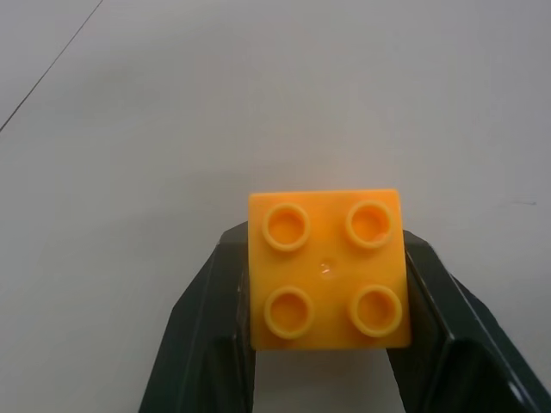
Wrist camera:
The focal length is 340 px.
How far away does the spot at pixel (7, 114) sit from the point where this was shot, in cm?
16.8 centimetres

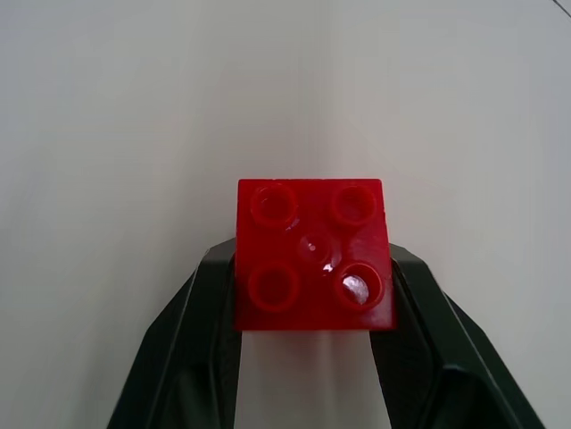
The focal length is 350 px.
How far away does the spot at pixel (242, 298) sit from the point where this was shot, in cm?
7.1 centimetres

